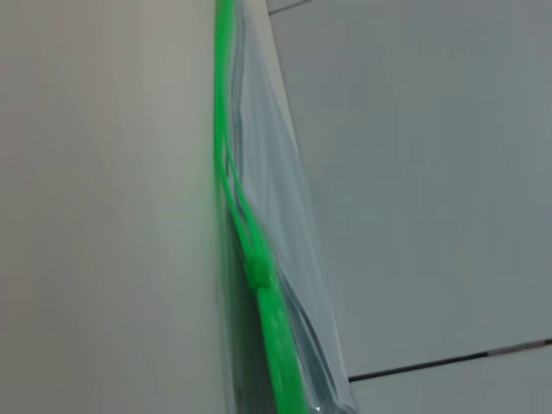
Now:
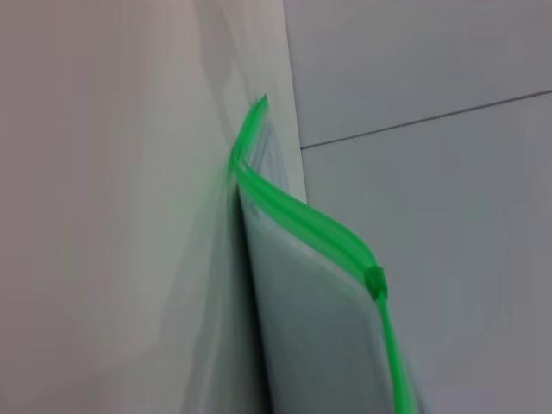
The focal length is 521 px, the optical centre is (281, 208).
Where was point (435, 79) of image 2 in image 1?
out of view
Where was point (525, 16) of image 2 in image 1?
out of view
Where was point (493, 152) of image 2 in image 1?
out of view
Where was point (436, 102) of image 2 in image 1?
out of view
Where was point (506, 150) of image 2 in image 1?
out of view
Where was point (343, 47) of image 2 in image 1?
out of view
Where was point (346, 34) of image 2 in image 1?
out of view
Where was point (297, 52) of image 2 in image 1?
out of view
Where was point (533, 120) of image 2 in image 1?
out of view
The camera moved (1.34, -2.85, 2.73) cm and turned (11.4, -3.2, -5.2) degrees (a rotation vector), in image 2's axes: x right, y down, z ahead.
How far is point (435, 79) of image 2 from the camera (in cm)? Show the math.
Same point in image 1: out of view, so can't triangulate
Depth ≈ 53.8 cm
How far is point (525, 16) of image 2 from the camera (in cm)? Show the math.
Same point in image 1: out of view, so can't triangulate
Depth ≈ 52.7 cm
